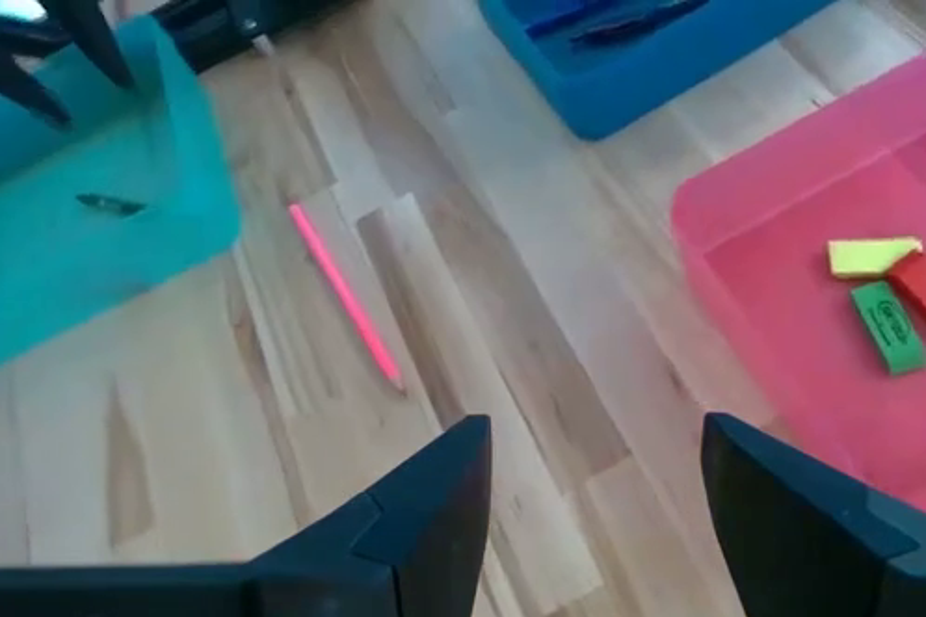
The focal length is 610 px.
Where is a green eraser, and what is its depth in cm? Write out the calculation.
Location: (880, 309)
Edge pixels: (867, 285), (912, 369)
Apparent size = √((912 − 867)² + (369 − 285)²) = 95 px
Actual size ≈ 4.9 cm
Depth = focal length × actual size ÷ apparent size = 610 × 4.9 ÷ 95 = 31.5 cm
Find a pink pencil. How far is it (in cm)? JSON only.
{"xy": [359, 316], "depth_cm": 38.5}
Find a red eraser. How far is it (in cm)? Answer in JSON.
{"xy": [917, 277], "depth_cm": 31.5}
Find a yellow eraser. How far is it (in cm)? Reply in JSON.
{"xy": [863, 259], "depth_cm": 32.8}
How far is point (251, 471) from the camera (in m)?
0.359
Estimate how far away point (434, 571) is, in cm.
6.9
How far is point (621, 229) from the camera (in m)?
0.376
